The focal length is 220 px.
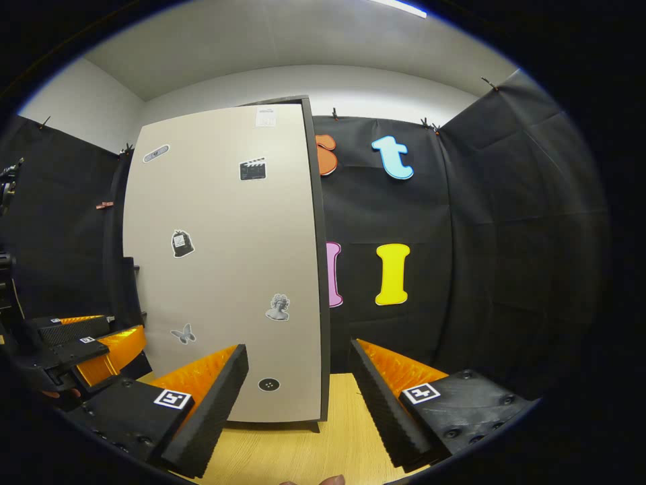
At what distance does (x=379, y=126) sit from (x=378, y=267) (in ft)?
2.237

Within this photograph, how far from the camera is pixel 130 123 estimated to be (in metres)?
0.792

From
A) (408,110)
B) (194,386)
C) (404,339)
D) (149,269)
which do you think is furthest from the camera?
(408,110)

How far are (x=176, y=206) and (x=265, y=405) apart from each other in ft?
1.347

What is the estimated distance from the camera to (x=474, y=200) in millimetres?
654

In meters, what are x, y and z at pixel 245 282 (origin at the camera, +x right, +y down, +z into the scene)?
(-0.105, 0.063, 0.278)

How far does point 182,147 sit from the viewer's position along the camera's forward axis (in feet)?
0.910

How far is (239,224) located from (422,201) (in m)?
0.734

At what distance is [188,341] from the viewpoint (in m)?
0.259

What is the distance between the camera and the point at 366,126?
80.7cm

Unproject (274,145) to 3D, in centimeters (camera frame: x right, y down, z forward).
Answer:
(-6.9, -16.8, 29.5)

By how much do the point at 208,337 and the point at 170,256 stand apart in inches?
6.04

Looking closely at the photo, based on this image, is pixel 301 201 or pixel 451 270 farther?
pixel 451 270

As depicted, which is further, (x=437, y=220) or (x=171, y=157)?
(x=437, y=220)

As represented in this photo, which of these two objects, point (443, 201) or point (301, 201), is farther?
point (443, 201)

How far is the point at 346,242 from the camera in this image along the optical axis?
771mm

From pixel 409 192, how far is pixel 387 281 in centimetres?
39.1

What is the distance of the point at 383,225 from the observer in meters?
0.776

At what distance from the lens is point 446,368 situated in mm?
668

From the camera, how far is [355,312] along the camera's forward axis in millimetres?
761

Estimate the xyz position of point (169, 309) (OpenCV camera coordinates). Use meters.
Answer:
(-0.234, 0.119, 0.259)

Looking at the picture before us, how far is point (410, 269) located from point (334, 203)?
396 millimetres

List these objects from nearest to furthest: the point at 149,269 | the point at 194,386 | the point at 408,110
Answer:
1. the point at 194,386
2. the point at 149,269
3. the point at 408,110
